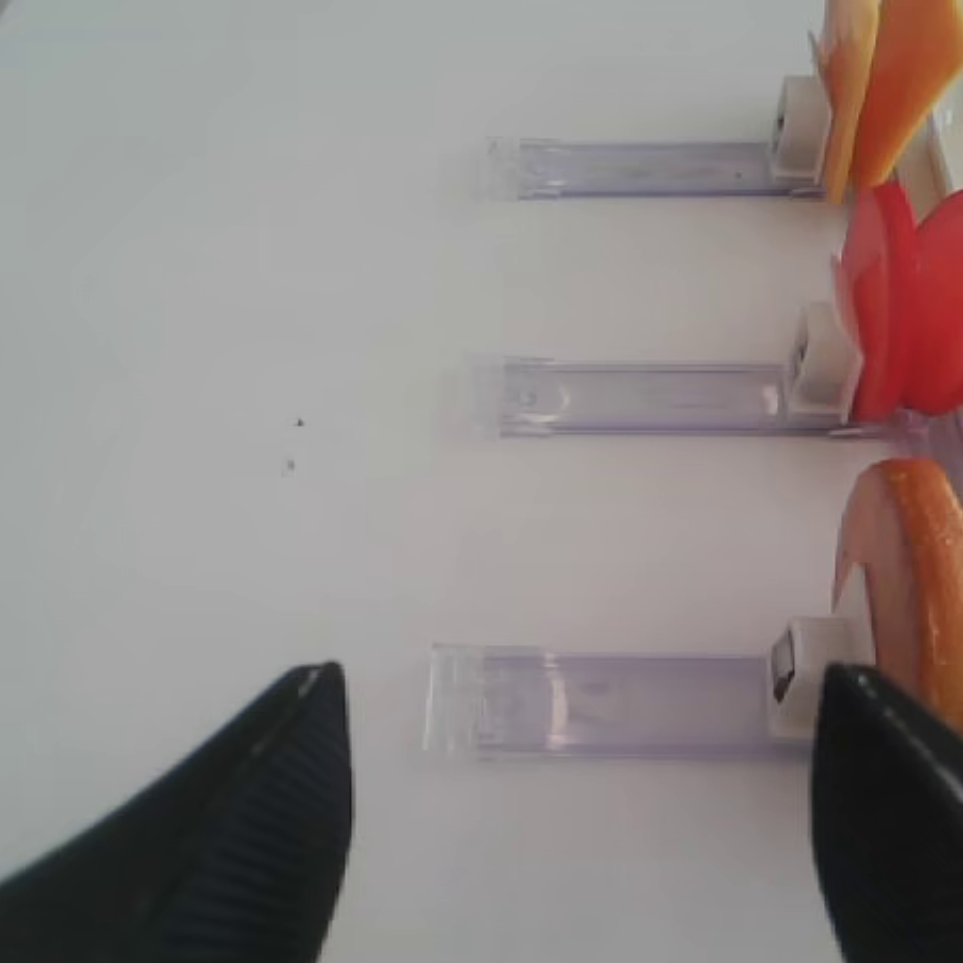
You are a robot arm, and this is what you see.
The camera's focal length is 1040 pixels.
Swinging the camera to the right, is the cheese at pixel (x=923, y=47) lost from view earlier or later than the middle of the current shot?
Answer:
later
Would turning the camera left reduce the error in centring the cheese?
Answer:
no
